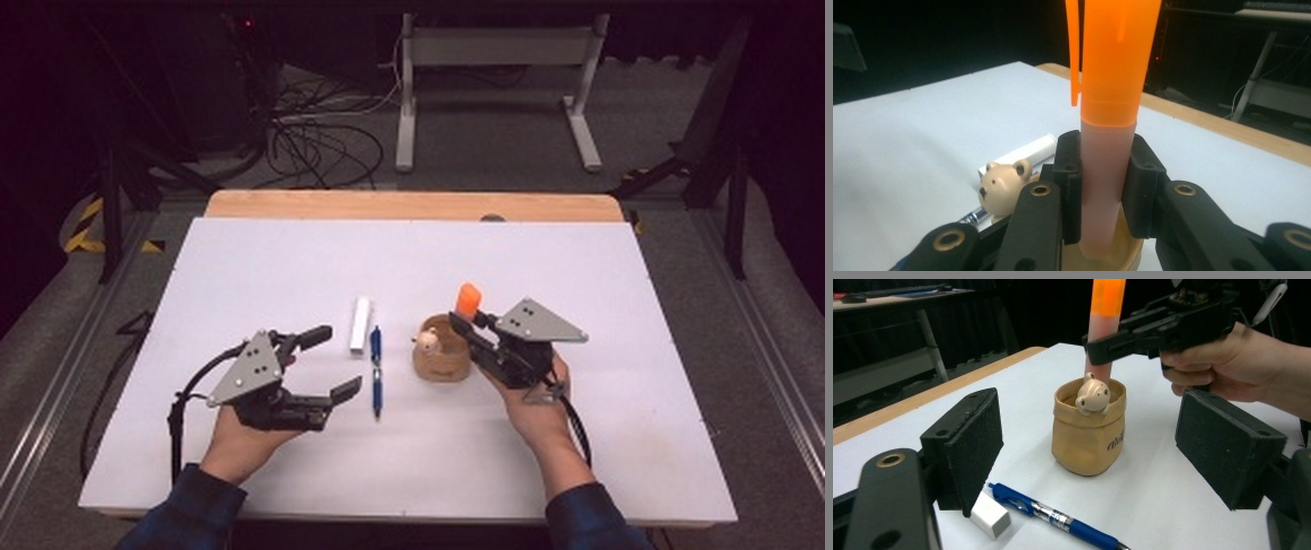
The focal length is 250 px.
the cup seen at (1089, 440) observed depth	23.1 cm.
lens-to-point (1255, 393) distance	24.8 cm.
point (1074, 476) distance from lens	25.6 cm.
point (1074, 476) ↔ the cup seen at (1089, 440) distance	4.8 cm.
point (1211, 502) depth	22.0 cm.
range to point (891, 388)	184.3 cm.
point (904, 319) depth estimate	180.2 cm.
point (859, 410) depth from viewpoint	168.3 cm.
